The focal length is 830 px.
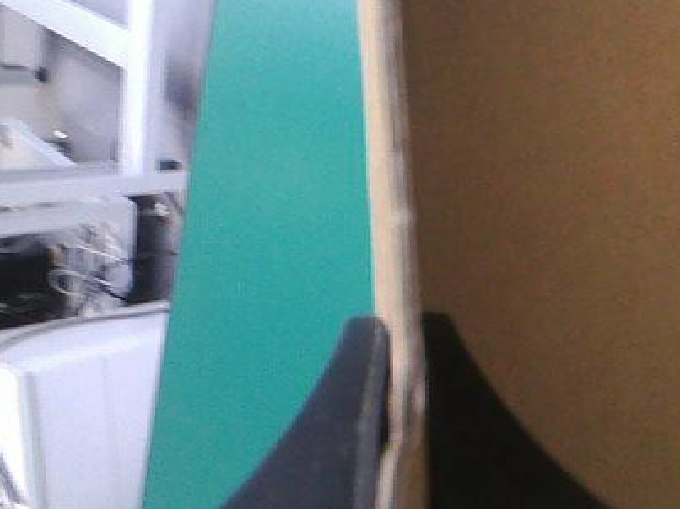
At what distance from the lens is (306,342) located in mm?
456

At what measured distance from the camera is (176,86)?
6.607 feet

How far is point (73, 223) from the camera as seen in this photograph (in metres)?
2.027

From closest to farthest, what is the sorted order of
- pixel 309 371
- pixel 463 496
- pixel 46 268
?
pixel 463 496 → pixel 309 371 → pixel 46 268

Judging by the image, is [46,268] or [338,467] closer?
[338,467]

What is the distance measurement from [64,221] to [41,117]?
0.784 m

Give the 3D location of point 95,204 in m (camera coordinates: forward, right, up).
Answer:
(2.069, -0.591, 0.124)

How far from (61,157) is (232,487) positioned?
6.481ft

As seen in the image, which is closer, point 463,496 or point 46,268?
point 463,496

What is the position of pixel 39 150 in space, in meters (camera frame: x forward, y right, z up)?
(2.419, -0.849, 0.299)

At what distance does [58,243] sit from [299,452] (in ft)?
7.423

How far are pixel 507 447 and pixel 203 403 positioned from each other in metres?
0.469

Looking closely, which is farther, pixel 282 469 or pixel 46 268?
pixel 46 268

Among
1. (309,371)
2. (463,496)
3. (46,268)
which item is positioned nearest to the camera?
(463,496)

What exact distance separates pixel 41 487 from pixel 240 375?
111.6cm

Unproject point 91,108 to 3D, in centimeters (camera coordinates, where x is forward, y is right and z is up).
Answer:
(237.0, -69.5, 41.3)

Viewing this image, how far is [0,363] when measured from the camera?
4.961ft

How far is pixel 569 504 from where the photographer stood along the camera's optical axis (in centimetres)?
7.3

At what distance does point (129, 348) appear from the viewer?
1591 millimetres

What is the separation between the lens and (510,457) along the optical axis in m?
0.082

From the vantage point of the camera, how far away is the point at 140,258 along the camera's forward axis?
2180 mm

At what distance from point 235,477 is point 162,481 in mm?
93

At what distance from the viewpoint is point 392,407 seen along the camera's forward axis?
0.098m
